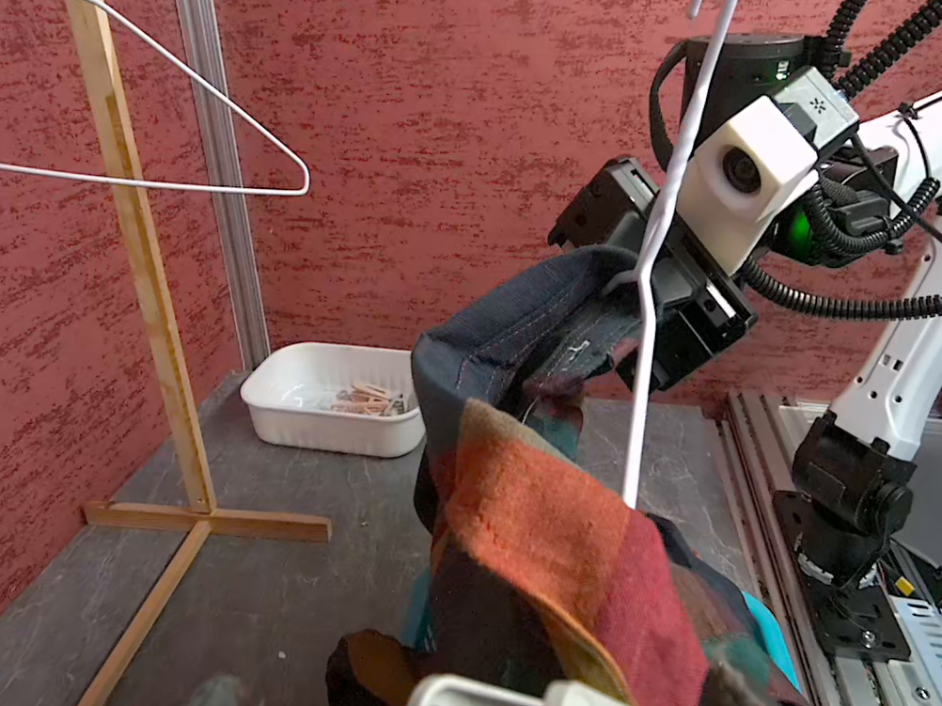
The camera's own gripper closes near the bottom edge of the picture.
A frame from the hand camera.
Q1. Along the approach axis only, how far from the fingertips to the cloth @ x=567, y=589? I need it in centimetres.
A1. 1.9cm.

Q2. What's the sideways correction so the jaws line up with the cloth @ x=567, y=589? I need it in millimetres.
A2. 17mm to the right.

